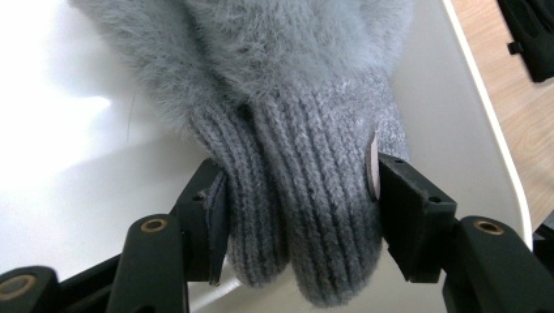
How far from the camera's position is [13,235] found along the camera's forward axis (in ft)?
0.394

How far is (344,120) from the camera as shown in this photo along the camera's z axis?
0.254 feet

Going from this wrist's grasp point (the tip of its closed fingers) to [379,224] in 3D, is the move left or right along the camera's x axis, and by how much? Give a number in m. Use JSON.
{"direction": "right", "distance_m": 0.020}

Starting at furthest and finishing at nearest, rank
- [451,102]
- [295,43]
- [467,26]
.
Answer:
1. [467,26]
2. [451,102]
3. [295,43]

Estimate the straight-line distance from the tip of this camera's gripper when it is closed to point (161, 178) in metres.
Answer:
0.078

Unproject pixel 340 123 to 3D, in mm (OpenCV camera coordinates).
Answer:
(17, -9, 77)

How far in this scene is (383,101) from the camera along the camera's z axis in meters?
0.093

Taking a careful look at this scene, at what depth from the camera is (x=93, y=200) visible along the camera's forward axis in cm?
13.4

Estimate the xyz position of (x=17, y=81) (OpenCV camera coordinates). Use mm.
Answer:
(-118, -34, 129)

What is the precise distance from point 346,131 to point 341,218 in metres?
0.024

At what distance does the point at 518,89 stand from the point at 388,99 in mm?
308

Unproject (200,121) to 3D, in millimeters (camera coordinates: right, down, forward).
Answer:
(-23, -10, 84)

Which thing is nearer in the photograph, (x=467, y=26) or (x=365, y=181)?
(x=365, y=181)

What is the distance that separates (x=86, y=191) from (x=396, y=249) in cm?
13.6

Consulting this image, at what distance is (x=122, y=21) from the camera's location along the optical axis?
0.076m

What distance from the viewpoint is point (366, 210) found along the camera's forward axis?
0.079 metres

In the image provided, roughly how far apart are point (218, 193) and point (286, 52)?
4.2cm

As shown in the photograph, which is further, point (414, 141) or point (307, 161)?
point (414, 141)

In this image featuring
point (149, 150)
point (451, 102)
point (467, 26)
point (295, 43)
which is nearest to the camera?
point (295, 43)

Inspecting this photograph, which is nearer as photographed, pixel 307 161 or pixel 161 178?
pixel 307 161

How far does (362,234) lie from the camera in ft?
0.258

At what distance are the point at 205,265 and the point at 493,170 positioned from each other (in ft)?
0.359

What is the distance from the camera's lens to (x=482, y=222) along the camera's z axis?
0.067 metres

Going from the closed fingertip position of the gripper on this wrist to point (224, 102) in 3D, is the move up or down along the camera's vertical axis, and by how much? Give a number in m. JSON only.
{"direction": "up", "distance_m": 0.024}

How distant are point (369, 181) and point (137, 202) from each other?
0.377ft

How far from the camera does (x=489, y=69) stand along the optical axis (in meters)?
0.288

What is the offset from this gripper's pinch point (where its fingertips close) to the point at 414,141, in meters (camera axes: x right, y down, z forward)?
(0.054, -0.014, 0.016)
